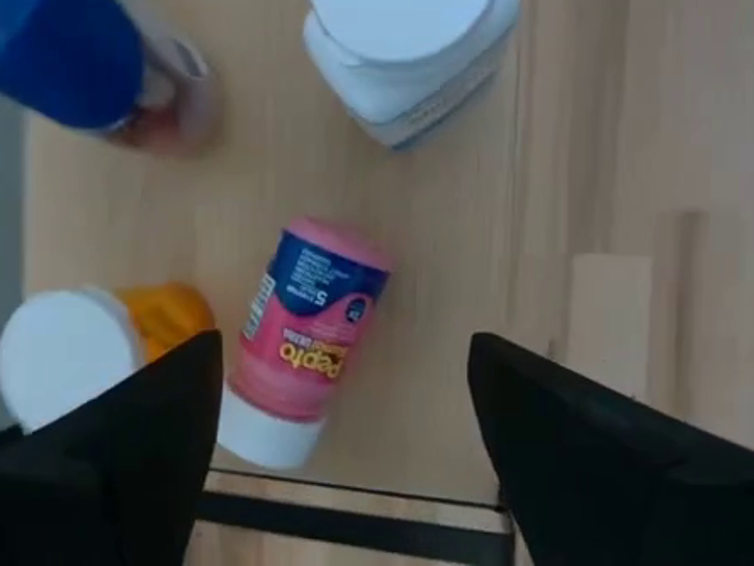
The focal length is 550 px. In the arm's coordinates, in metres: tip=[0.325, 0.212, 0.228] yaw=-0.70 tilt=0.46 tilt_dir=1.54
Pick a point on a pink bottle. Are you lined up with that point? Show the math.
Pink bottle: at (301, 344)
Spot straight below the gripper: (411, 321)
Offset right in the image ≈ -0.028 m
Offset up in the image ≈ -0.004 m
Image right, in the arm's axes = (cos(yaw), sin(yaw)) = (cos(-0.70), sin(-0.70)) = (0.765, -0.644)
Image up, in the arm's axes = (-sin(yaw), cos(yaw)) = (0.644, 0.765)
Move = offset right × image right + offset up × image up = -0.028 × (0.765, -0.644) + (-0.004) × (0.644, 0.765) = (-0.024, 0.015) m
Goal = tip + move = (0.325, 0.212) + (-0.024, 0.015) = (0.301, 0.227) m
Length of the move = √((-0.024)² + 0.015²) = 0.028 m
Lined up (within 0.02 m)? 0.028 ≥ 0.02, so no
